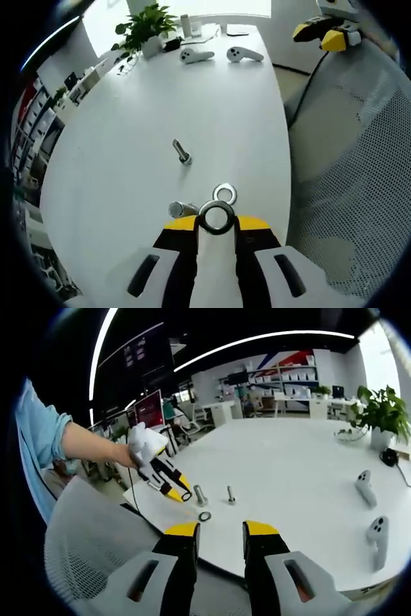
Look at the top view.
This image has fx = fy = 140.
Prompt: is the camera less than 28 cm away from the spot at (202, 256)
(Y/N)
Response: Y

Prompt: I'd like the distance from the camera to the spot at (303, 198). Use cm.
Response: About 18.6 cm.

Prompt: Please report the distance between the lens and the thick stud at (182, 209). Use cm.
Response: Roughly 13.4 cm from the viewpoint.

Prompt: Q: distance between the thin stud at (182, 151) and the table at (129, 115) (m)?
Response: The distance is about 0.259 m.

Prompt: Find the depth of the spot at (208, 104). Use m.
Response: Roughly 0.298 m.

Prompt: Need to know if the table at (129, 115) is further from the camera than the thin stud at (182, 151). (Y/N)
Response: Y

